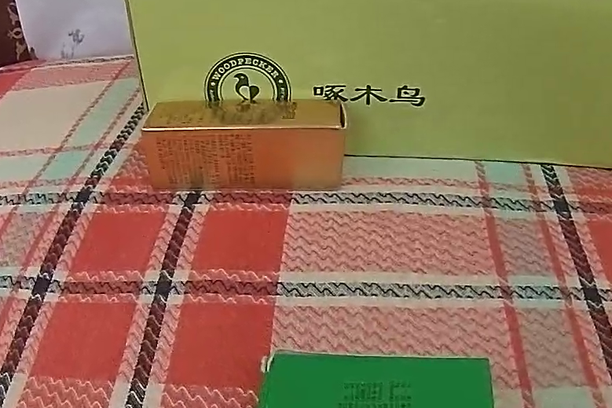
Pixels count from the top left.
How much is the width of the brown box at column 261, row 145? Maybe 3.5 centimeters.
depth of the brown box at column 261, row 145 Estimated at 22.0 centimeters.
